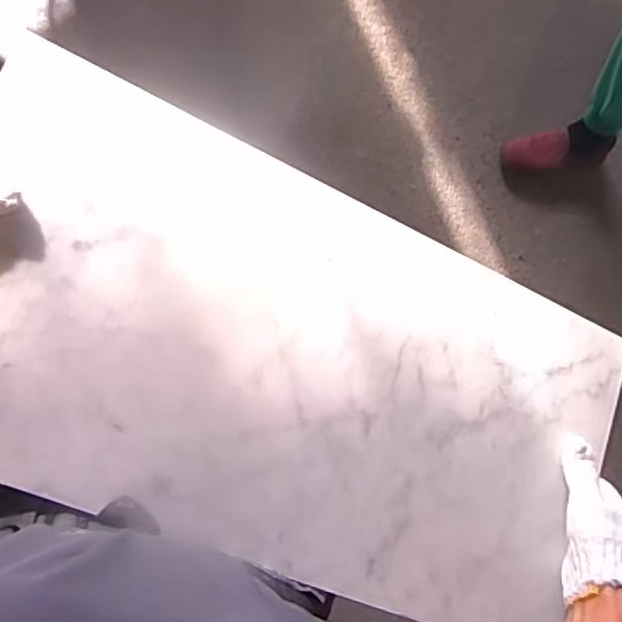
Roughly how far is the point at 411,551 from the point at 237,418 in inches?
7.48

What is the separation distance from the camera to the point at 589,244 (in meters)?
1.57

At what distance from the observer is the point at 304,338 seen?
19.07 inches

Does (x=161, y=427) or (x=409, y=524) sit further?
(x=409, y=524)

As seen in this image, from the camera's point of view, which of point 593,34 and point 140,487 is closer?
point 140,487

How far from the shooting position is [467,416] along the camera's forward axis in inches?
21.17

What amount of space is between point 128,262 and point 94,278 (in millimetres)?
28

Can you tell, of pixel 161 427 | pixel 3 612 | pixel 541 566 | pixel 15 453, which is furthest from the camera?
pixel 541 566

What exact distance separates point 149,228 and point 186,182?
4.6 cm

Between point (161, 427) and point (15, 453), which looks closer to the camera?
point (15, 453)

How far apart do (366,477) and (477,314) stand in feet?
0.57

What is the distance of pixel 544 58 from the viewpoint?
61.57 inches

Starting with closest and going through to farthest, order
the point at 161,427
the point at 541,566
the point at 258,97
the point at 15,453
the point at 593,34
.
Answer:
the point at 15,453
the point at 161,427
the point at 541,566
the point at 258,97
the point at 593,34

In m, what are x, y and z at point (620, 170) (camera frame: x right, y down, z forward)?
(0.797, -0.370, 1.695)

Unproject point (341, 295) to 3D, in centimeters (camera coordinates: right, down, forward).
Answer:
(2.2, -1.2, 49.8)

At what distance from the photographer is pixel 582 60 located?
1.55 metres

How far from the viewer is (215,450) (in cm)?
44.6

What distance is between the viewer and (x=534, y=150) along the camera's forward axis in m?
1.49

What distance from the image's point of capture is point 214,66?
49.18 inches

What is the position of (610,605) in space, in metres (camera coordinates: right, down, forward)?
(0.223, 0.224, 0.489)

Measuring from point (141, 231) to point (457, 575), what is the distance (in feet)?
1.27

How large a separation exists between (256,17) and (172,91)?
23.2cm

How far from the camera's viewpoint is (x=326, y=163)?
1327 millimetres
